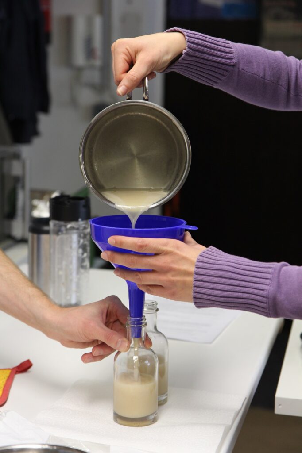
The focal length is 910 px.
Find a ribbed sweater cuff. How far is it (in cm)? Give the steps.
Pixel: (231, 282)
Edge pixels: (194, 273), (268, 291)
Size in pixels = sqrt((268 - 194)^2 + (291 - 273)^2) = 76 px
True size: about 10.5 cm
Depth = focal length * true size / size in pixels = 910 * 10.5 / 76 = 125.7 cm
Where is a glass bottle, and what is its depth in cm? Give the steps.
Pixel: (135, 379)
Edge pixels: (135, 426), (137, 318)
Size in pixels = sqrt((137 - 135)^2 + (426 - 318)^2) = 108 px
True size: about 15.3 cm
Depth = focal length * true size / size in pixels = 910 * 15.3 / 108 = 128.9 cm
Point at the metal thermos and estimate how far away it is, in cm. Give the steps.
Pixel: (39, 252)
Edge pixels: (37, 218), (42, 290)
Size in pixels = sqrt((42 - 37)^2 + (290 - 218)^2) = 72 px
True size: about 14.3 cm
Depth = focal length * true size / size in pixels = 910 * 14.3 / 72 = 180.7 cm
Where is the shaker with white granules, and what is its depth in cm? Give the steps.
Pixel: (69, 249)
Edge pixels: (68, 305), (70, 197)
Size in pixels = sqrt((70 - 68)^2 + (305 - 197)^2) = 108 px
True size: about 20.8 cm
Depth = focal length * true size / size in pixels = 910 * 20.8 / 108 = 175.3 cm
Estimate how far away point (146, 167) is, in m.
1.34
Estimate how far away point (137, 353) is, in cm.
130.2
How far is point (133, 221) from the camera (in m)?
1.34
